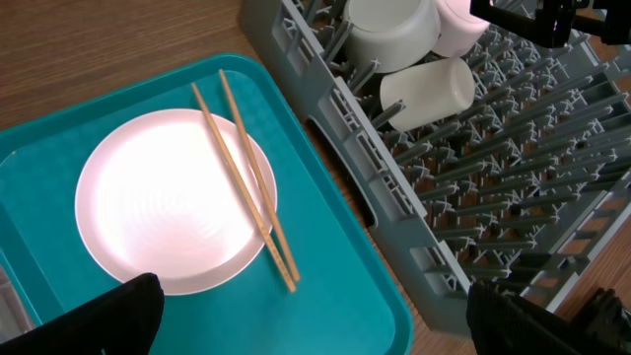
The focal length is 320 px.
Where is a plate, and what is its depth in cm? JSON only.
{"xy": [165, 223], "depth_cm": 32.3}
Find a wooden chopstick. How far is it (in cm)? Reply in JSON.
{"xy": [224, 151], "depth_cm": 33.8}
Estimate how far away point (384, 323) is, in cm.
37.6
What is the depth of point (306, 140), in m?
0.380
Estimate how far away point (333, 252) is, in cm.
37.5
